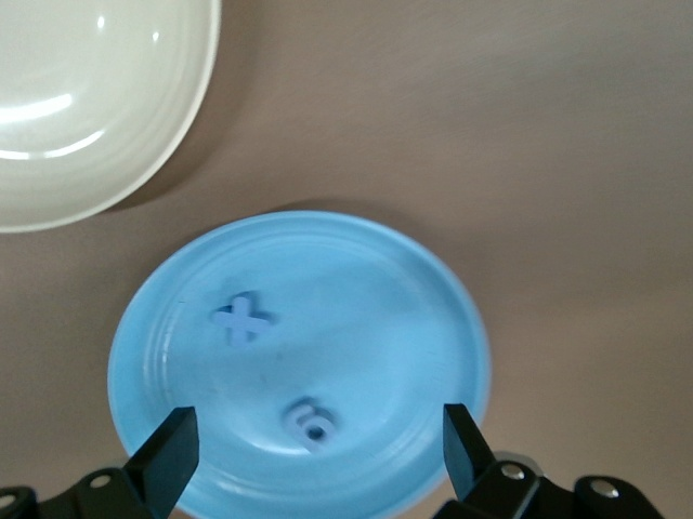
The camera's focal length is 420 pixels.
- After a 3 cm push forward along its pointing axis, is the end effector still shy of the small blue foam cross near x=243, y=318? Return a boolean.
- true
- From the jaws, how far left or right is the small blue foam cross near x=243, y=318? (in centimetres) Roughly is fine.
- left by 4 cm
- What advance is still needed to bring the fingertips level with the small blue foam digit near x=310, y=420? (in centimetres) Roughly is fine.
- 7 cm
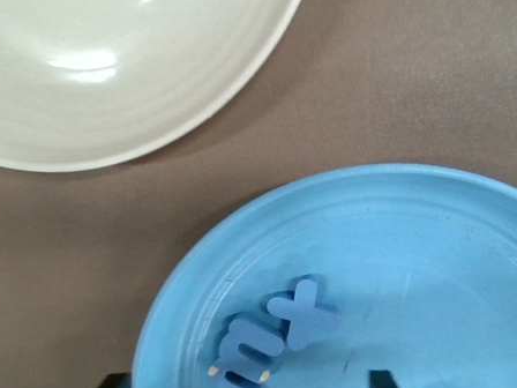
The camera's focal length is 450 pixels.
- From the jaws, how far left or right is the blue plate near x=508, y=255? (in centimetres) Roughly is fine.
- right by 10 cm
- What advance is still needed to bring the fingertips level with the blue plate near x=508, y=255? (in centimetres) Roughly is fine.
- 1 cm
